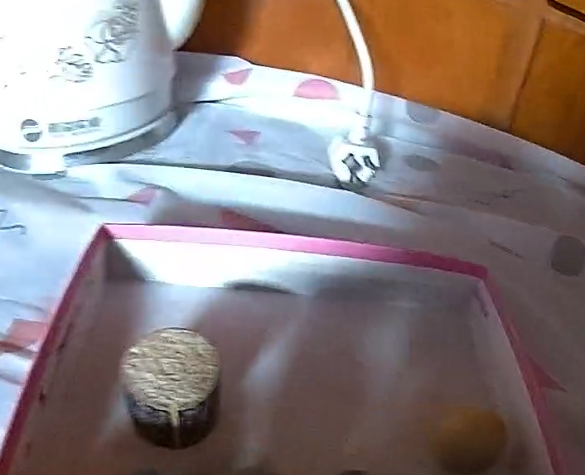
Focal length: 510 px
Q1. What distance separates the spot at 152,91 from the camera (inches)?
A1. Its depth is about 13.6 in.

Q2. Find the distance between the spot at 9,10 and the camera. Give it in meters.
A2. The spot at 9,10 sits about 0.272 m away.

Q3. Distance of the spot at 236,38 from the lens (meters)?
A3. It's about 0.444 m away.

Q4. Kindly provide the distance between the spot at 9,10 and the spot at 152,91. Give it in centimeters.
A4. It's about 11.9 cm.

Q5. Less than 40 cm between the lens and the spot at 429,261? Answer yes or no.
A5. yes

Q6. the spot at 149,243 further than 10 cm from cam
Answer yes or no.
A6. yes

